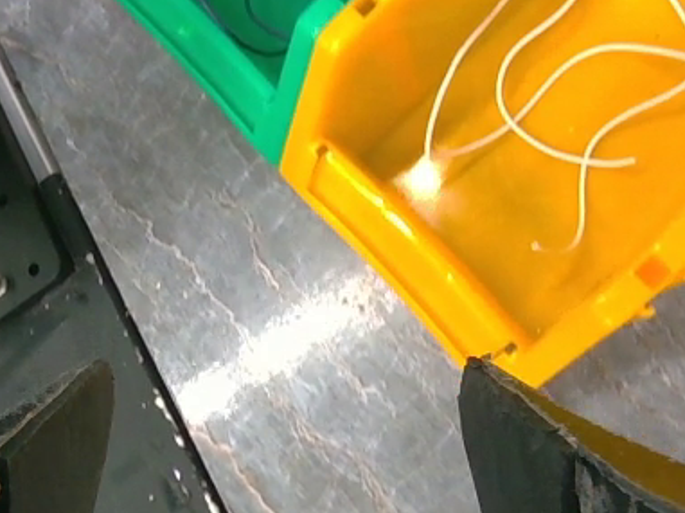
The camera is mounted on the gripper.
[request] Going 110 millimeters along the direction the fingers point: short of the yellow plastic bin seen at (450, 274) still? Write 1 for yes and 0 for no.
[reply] 0
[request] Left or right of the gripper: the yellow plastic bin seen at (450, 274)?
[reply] The yellow plastic bin seen at (450, 274) lies to the gripper's right.
